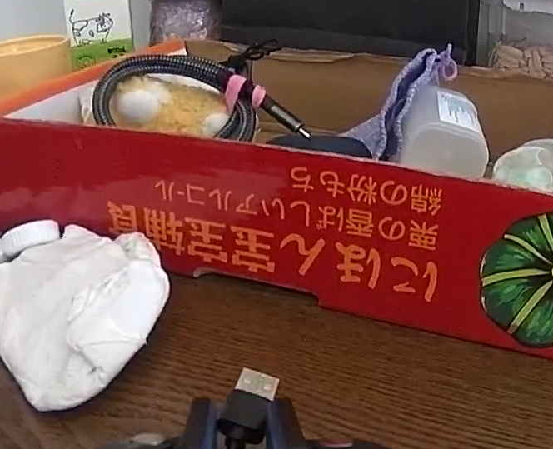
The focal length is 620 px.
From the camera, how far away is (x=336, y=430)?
198 millimetres

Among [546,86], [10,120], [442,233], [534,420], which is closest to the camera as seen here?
[534,420]

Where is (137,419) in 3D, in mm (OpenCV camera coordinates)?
(-47, 66, 200)

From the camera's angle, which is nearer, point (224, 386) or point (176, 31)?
point (224, 386)

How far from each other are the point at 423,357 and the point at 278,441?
0.142 metres

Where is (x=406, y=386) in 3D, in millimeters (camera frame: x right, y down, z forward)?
(48, 58, 218)

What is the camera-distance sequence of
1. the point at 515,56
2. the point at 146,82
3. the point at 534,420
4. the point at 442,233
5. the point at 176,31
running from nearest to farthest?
1. the point at 534,420
2. the point at 442,233
3. the point at 146,82
4. the point at 515,56
5. the point at 176,31

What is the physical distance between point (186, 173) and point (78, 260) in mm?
59

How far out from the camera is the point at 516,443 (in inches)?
7.50

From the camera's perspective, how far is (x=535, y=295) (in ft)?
0.724

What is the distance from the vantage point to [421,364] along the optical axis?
0.755 ft

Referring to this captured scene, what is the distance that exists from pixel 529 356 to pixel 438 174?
0.085m

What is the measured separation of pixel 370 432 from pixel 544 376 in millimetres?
78

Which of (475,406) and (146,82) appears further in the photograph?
(146,82)

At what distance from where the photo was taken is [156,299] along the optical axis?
0.234m

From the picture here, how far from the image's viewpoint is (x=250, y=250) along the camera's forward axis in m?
0.263

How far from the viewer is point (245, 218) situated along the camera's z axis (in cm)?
25.7

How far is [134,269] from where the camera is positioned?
0.780 feet

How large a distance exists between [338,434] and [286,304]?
0.080 m

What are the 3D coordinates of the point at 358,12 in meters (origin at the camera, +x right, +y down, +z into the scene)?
(0.080, -0.203, 0.569)

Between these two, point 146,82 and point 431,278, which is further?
point 146,82

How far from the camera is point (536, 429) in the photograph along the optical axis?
19.6 centimetres

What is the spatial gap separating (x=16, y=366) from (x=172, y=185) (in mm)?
100
